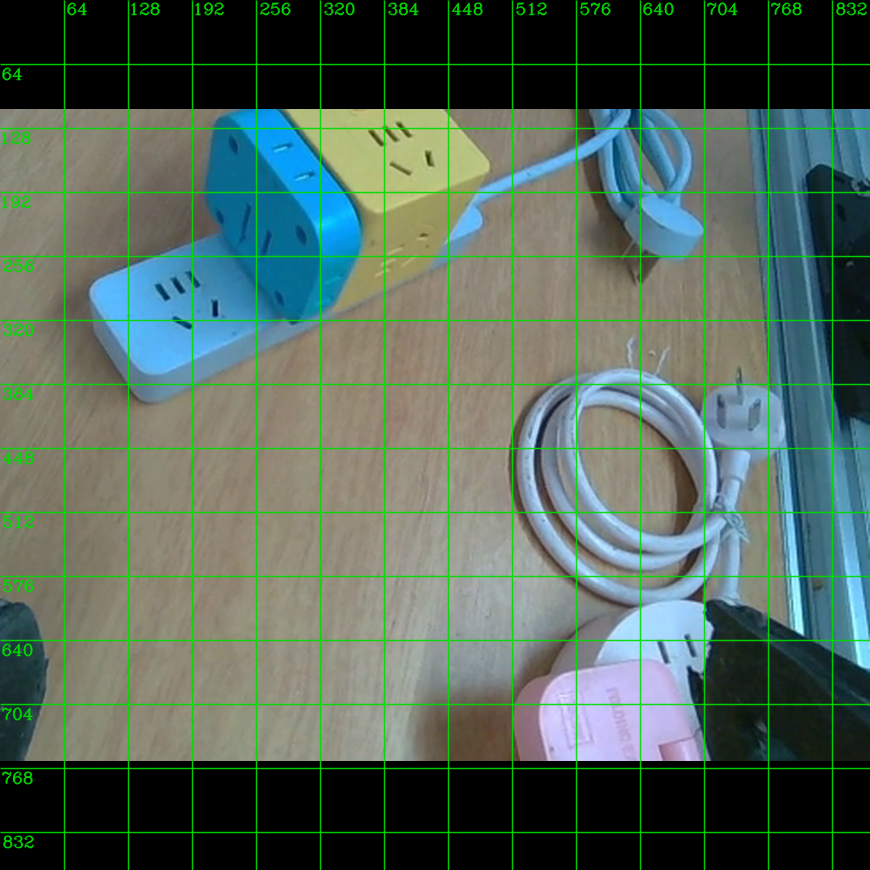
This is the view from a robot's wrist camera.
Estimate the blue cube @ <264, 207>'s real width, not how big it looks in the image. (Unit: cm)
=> 6.8
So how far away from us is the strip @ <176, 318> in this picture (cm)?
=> 24.9
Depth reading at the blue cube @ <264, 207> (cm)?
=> 23.0
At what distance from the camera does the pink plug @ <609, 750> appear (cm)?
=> 20.7
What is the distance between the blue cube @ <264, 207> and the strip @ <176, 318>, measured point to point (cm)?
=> 5.2
